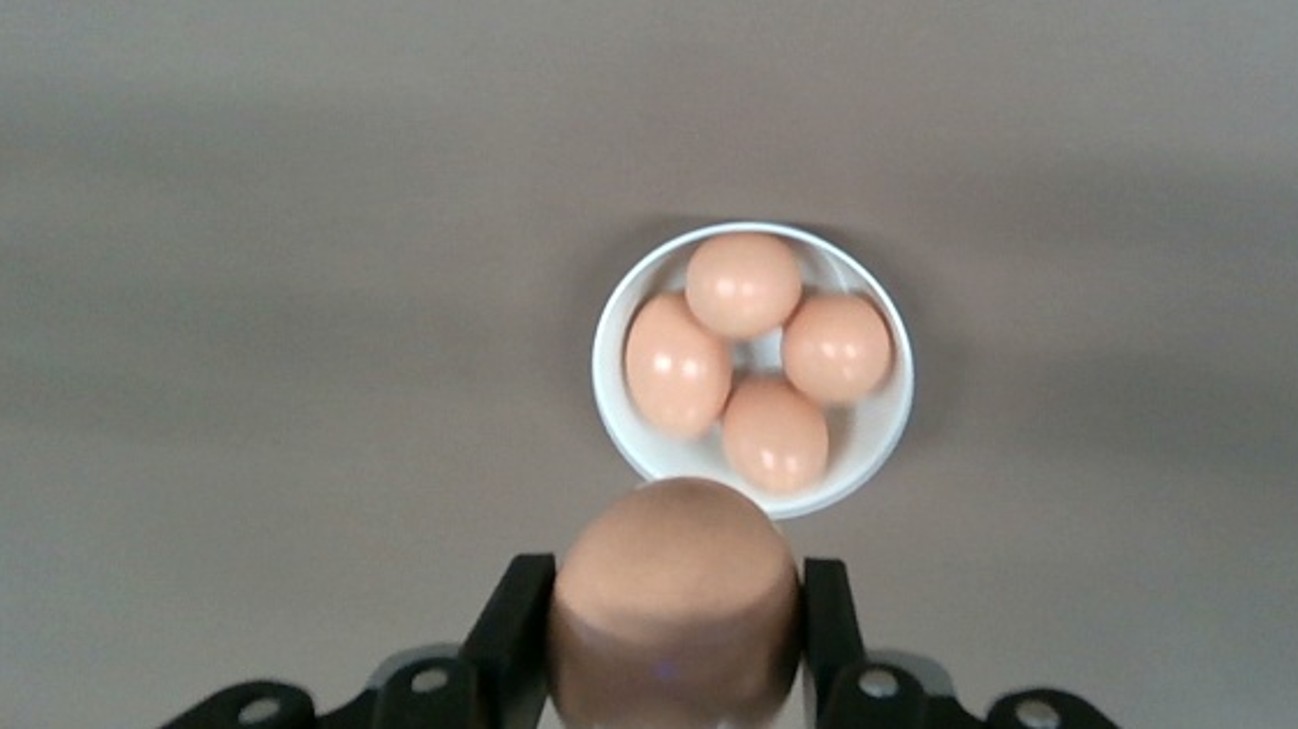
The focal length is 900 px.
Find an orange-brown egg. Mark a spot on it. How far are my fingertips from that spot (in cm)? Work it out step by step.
Where the fingertips would meet: at (682, 607), depth ≈ 16.4 cm
Orange-brown egg: at (836, 341), depth ≈ 32.7 cm
Ahead = object depth − fingertip depth = 32.7 − 16.4 = 16.3 cm
Right of the fingertips ≈ 4.5 cm
Down from the fingertips ≈ -3.8 cm
Total distance = √(ahead² + right² + down²) = √(16.3² + 4.5² + (-3.8)²) = 17.3 cm
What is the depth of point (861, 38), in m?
0.335
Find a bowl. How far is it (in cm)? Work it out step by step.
Location: (866, 429)
Opposite edges: (603, 316), (908, 410)
Apparent size = √((908 − 603)² + (410 − 316)²) = 319 px
Physical size ≈ 12.1 cm
Distance = focal length × physical size ÷ apparent size = 900 × 12.1 ÷ 319 = 34.1 cm
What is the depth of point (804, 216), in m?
0.359
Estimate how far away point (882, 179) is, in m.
0.352
